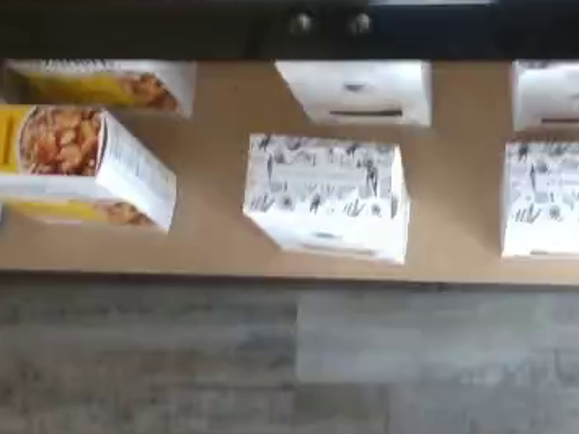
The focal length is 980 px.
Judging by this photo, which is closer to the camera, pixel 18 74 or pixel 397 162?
pixel 397 162

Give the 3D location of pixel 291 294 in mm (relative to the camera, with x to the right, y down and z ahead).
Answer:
(2, 82, 1038)

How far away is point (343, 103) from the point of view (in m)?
0.92

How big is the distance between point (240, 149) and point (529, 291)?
1.079ft

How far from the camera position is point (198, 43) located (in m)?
0.36

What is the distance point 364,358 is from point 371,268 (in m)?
0.11

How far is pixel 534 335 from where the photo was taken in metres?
0.98

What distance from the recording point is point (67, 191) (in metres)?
0.85

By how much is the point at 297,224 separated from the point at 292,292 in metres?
0.23

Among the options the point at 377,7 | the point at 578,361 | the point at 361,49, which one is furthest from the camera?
the point at 578,361

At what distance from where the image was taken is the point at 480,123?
38.07 inches

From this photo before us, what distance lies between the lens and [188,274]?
1.06 metres

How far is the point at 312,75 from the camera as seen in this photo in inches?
33.86

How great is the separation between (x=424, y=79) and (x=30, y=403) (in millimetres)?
544

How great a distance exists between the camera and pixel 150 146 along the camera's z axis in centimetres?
102.7

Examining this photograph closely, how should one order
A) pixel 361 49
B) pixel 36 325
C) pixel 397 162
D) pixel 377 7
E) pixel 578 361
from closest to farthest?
pixel 377 7, pixel 361 49, pixel 397 162, pixel 578 361, pixel 36 325

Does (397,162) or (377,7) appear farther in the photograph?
(397,162)

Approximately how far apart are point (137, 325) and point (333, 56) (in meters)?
0.74

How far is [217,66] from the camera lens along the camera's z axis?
103.3 centimetres

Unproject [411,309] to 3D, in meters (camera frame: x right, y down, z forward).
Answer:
(0.127, 0.095, 1.009)

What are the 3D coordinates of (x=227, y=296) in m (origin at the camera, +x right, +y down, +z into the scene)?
(-0.066, 0.084, 1.051)

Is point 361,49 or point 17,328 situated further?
point 17,328

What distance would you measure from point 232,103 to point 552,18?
2.352ft
